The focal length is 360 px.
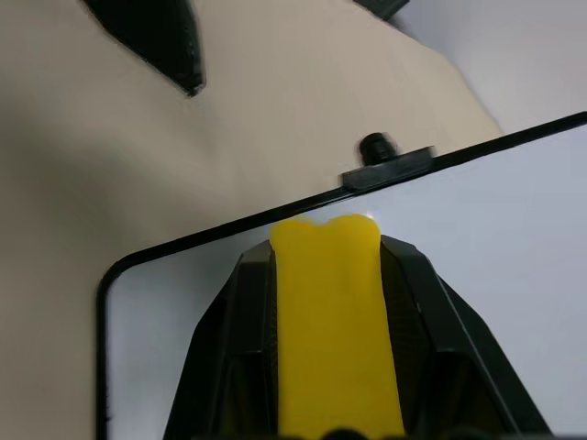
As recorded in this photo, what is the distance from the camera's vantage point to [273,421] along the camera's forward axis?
0.069 m

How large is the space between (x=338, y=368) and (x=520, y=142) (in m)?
0.112

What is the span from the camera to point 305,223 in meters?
0.103

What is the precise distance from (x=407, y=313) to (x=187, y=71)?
0.284 feet

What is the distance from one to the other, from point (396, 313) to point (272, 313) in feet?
0.088

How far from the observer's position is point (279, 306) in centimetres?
8.4

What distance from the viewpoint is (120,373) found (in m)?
0.115

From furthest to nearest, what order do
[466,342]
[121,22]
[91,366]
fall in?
[91,366], [121,22], [466,342]

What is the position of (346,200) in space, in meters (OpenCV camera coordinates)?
(0.021, -0.007, 0.134)

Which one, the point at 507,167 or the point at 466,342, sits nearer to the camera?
the point at 466,342

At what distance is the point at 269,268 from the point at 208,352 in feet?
0.087

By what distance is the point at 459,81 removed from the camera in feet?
2.147

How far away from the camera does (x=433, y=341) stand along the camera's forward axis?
2.47 inches

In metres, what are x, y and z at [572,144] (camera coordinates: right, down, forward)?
(0.103, -0.027, 0.130)

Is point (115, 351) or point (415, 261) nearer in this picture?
point (415, 261)

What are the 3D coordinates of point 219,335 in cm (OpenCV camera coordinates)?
(-1.3, 2.1, 6.5)

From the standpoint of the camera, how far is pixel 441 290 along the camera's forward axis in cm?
7.2

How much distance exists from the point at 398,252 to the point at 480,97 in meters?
0.767

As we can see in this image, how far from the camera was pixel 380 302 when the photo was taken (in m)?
0.086

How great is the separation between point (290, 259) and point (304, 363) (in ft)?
0.084

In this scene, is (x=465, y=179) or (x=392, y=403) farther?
(x=465, y=179)

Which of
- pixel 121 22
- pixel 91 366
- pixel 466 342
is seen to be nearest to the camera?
pixel 466 342

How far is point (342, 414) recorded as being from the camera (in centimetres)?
7.2
